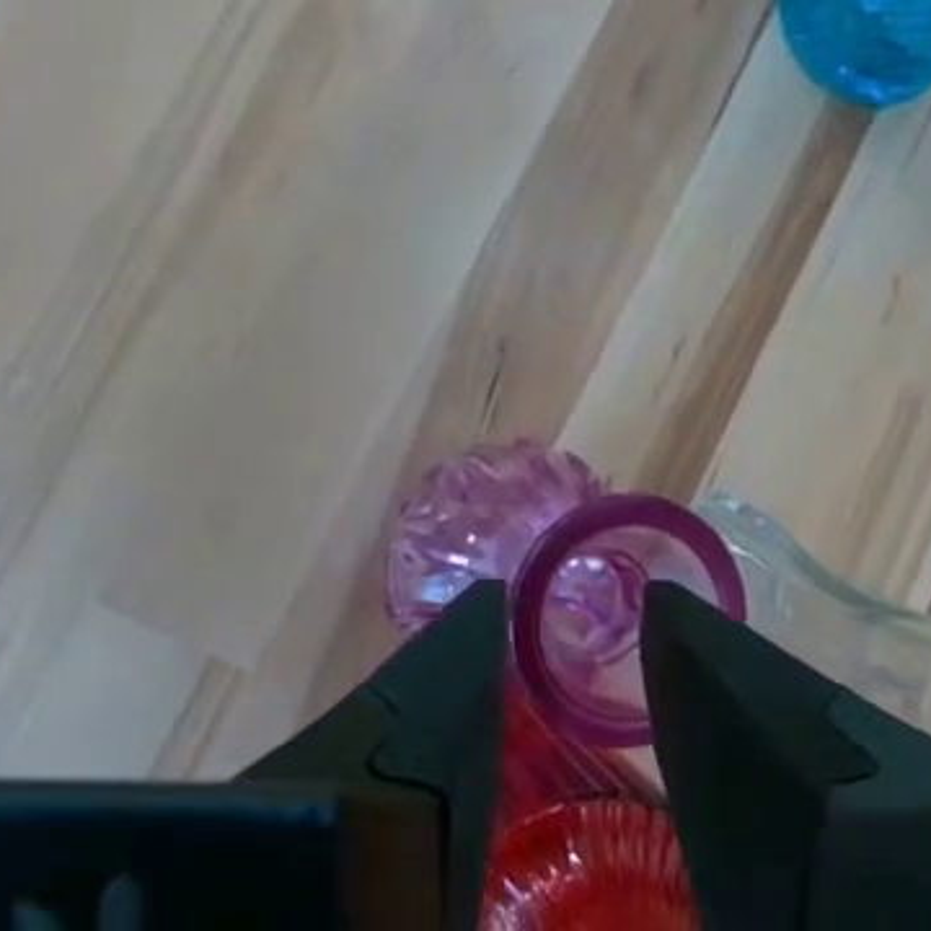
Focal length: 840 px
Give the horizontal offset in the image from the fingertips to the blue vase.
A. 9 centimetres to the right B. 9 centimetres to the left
A.
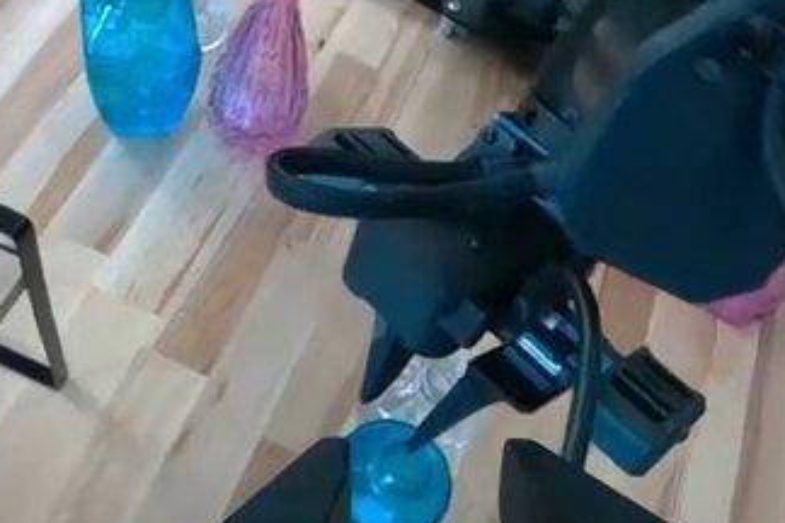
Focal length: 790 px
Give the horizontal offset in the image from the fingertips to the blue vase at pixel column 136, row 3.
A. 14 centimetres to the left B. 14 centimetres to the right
A.
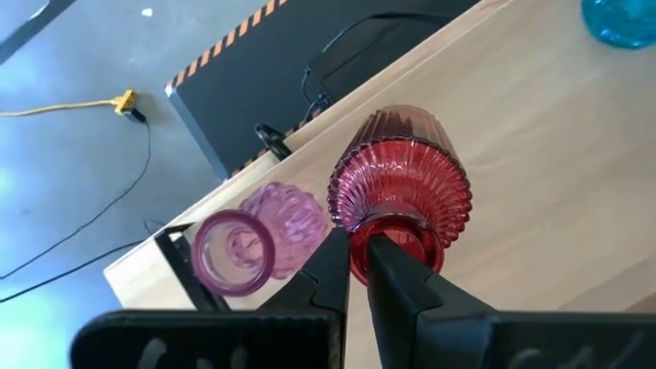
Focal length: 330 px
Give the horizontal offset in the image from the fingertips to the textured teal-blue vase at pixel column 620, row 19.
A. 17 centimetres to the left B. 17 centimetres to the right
B.
